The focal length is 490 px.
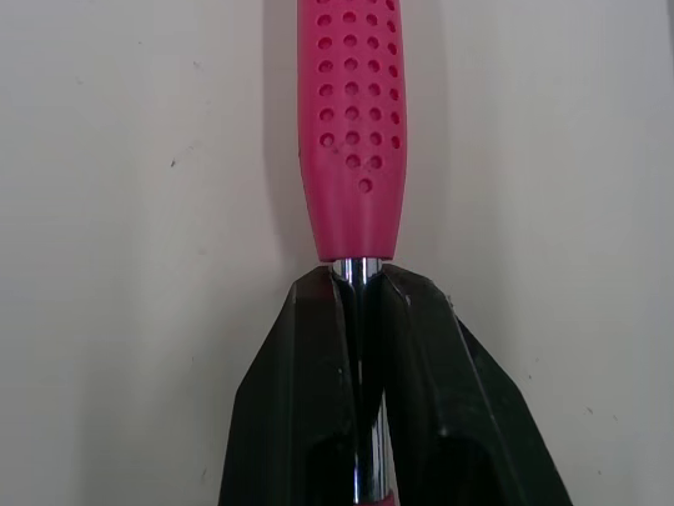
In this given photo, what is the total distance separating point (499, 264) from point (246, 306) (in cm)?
6.0

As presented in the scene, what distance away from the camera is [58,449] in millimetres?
93

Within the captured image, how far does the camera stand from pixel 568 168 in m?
0.124

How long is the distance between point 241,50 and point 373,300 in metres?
0.064

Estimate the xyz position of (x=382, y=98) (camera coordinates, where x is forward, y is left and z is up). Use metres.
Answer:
(0.094, -0.009, 0.030)

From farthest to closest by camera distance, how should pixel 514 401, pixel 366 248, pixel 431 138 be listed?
pixel 431 138 → pixel 366 248 → pixel 514 401

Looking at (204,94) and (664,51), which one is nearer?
(204,94)

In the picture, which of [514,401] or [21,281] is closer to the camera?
[514,401]

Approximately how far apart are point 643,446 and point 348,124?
0.102 m

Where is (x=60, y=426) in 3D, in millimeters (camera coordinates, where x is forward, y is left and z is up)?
(94, 54, -34)

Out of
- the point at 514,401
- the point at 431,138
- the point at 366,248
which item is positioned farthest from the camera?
the point at 431,138

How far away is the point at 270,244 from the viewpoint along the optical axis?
106 mm

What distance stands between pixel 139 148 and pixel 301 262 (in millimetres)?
43

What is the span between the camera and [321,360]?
0.067m

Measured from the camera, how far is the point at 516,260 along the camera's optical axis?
0.118m

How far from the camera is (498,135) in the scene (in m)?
0.121

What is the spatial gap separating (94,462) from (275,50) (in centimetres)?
9.5

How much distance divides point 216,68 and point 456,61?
0.191 feet

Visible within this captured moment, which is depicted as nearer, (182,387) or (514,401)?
(514,401)

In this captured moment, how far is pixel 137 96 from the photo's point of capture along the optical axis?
0.341ft

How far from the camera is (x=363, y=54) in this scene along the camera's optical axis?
94mm

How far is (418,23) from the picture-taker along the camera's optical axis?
0.393ft

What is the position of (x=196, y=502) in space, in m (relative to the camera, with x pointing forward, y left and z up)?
(0.097, 0.028, -0.049)
